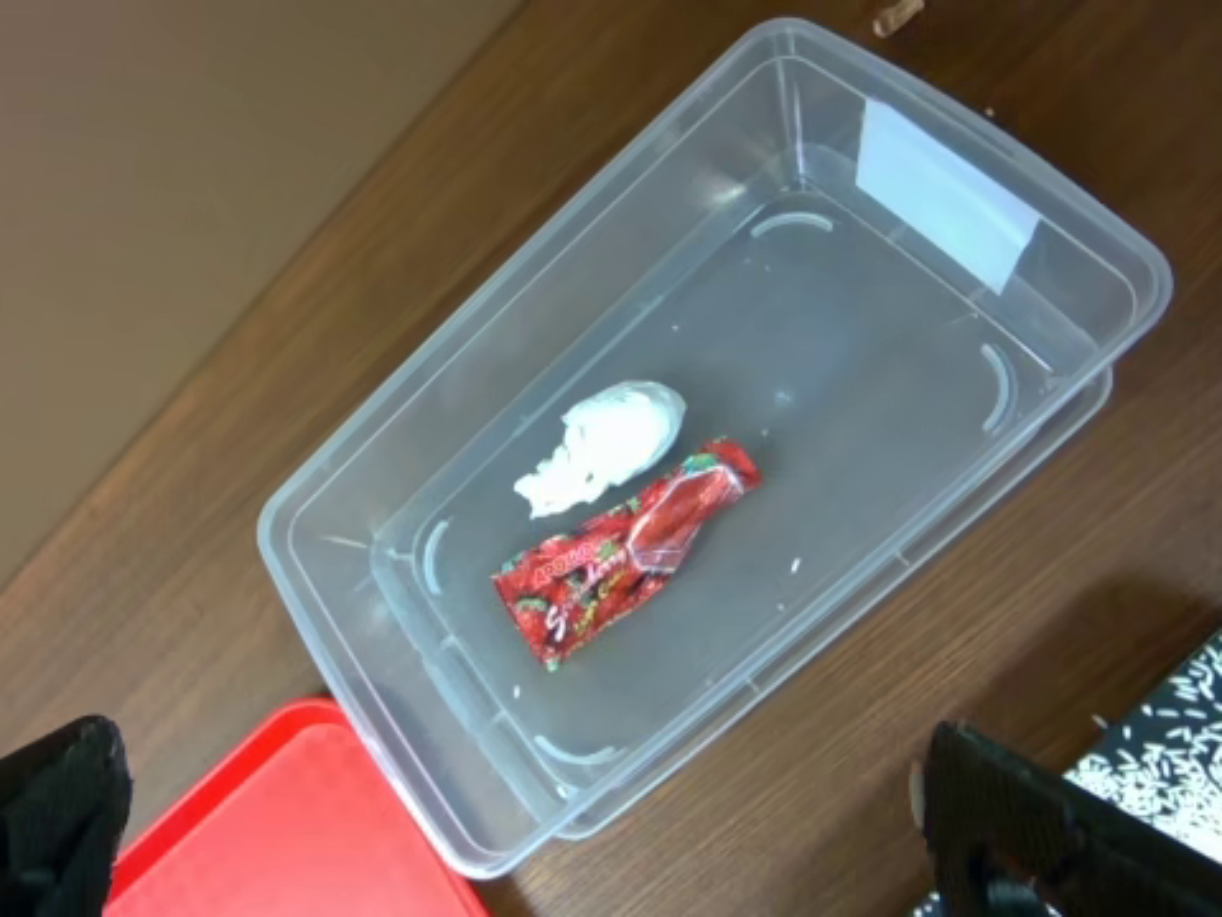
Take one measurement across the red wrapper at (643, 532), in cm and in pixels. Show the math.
Real span ≈ 13.5 cm
Endpoints: (517, 625), (747, 457)
Span in pixels = sqrt((747 - 517)^2 + (625 - 457)^2) = 285 px
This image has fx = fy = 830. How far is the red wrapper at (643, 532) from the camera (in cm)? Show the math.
Distance from the camera = focal length * real span / span in pixels = 830 * 13.5 / 285 = 39.3 cm
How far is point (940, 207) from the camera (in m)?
0.340
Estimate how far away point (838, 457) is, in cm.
37.7
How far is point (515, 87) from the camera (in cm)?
50.7
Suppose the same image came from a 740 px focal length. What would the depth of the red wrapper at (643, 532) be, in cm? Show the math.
Distance from the camera = focal length * real span / span in pixels = 740 * 13.5 / 285 = 35.1 cm
